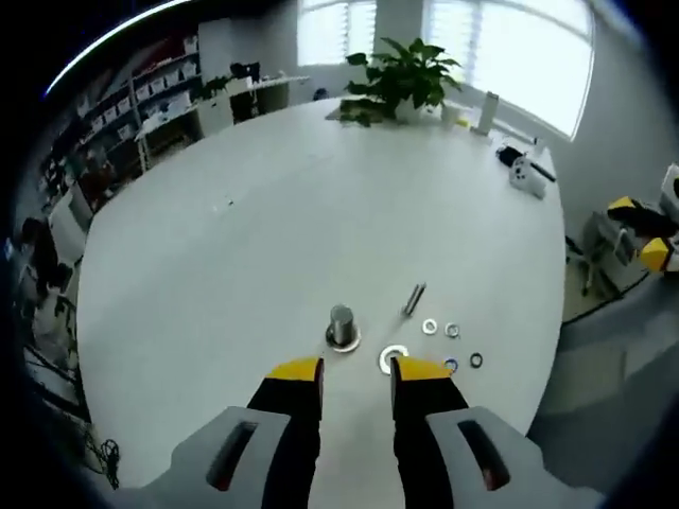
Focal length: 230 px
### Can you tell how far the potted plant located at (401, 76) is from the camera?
It's roughly 54.1 cm from the lens.

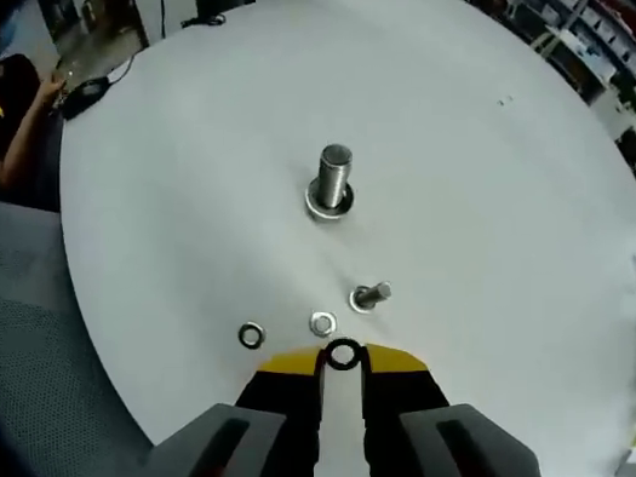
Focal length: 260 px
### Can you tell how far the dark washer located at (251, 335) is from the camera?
It's roughly 17.0 cm from the lens.

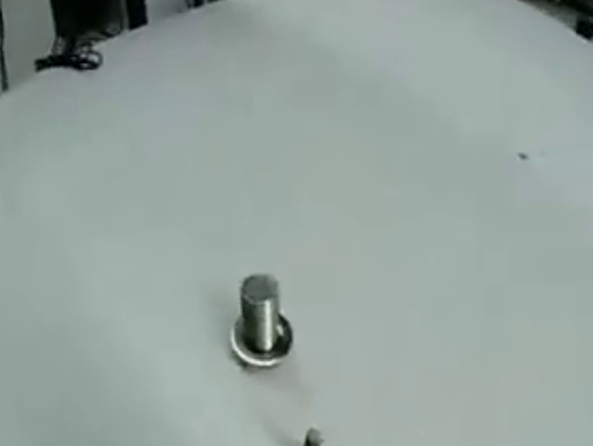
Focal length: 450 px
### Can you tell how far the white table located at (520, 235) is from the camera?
It's roughly 34.0 cm from the lens.

